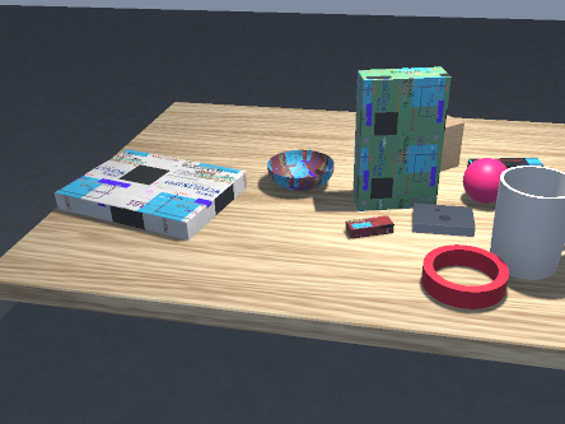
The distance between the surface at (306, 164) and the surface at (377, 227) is 22 centimeters.
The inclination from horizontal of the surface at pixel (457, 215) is 1 deg.
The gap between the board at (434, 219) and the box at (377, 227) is 3 centimeters.
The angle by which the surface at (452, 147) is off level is 90 deg.
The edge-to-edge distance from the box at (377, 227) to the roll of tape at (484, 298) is 9 centimeters.
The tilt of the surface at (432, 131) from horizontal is 90 deg.
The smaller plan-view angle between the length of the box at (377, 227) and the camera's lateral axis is 12 deg.
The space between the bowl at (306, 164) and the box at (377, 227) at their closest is 10 centimeters.
